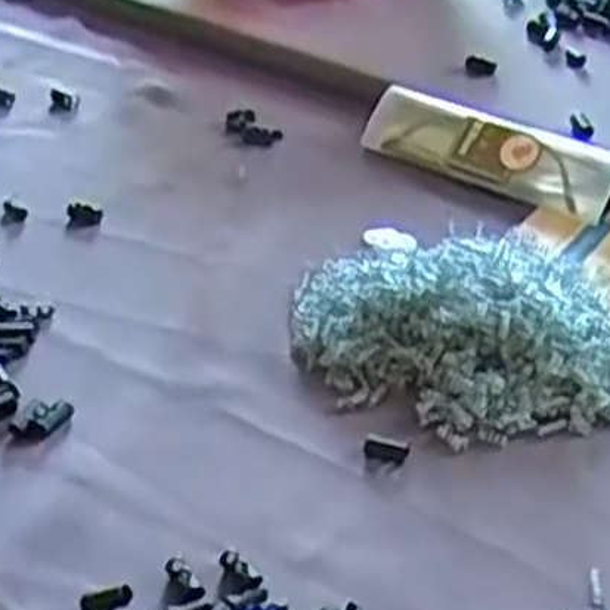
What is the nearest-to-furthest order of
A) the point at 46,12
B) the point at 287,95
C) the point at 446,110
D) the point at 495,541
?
the point at 495,541 < the point at 446,110 < the point at 287,95 < the point at 46,12

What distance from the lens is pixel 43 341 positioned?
0.56 m

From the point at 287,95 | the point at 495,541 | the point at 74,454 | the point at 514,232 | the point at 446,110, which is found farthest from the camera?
the point at 287,95

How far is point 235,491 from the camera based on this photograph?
0.49 metres

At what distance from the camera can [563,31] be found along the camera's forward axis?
0.78m

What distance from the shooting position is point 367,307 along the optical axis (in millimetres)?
537

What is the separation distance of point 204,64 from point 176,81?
0.03m

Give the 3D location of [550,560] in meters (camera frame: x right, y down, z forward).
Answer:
(0.096, 0.100, 0.452)

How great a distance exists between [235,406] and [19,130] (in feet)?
0.94

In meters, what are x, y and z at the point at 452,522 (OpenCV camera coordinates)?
(0.060, 0.088, 0.465)

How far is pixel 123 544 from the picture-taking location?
1.511 ft

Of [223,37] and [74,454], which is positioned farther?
[223,37]

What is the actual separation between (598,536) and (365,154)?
1.010 ft

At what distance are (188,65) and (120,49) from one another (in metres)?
0.06

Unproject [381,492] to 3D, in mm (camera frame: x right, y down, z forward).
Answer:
(32, 78, 482)

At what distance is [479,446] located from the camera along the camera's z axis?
50.0cm

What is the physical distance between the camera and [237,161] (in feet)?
2.27

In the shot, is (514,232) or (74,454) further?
(514,232)

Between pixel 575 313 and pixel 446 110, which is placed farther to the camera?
pixel 446 110

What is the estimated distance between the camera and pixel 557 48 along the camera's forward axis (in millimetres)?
770

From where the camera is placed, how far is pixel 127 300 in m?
0.59

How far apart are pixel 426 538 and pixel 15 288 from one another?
0.852 feet

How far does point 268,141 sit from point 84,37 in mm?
197
